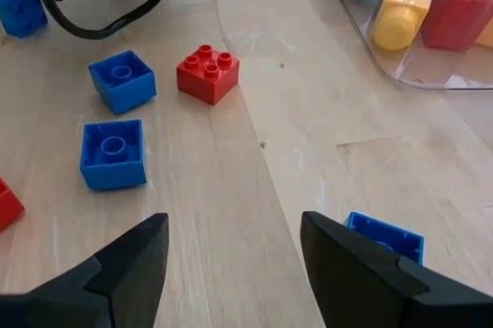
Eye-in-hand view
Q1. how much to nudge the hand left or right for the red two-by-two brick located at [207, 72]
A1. left by 0.9 cm

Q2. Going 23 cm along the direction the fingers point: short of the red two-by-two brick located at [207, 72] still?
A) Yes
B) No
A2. B

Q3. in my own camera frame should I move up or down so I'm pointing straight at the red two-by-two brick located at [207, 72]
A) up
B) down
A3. A

